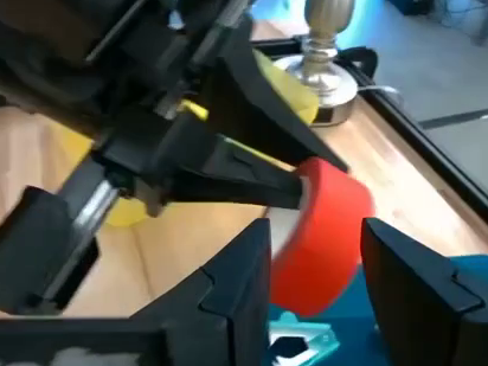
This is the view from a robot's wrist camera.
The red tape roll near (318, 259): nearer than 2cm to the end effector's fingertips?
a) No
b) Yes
a) No
